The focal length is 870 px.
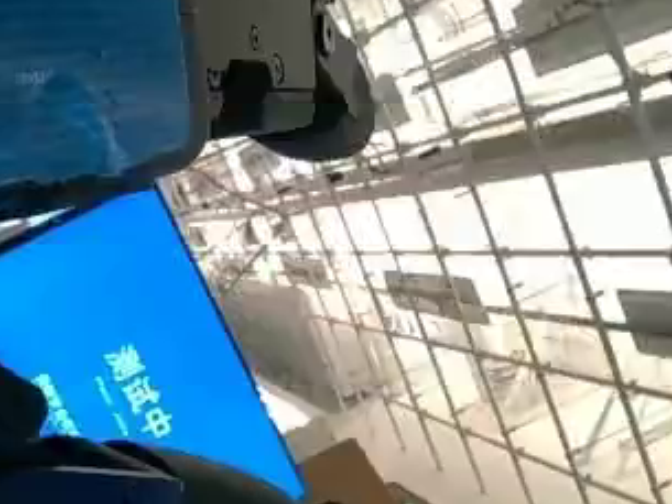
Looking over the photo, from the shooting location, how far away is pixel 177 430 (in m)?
1.33

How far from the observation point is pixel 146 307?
132.3 cm

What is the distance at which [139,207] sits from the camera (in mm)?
1327

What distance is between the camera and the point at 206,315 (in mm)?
1362

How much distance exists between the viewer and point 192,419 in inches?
52.86

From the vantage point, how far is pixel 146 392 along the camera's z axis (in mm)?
1315

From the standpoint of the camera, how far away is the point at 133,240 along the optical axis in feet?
4.33

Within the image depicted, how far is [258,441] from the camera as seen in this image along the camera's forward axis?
1.39m

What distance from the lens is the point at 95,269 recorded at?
50.96 inches
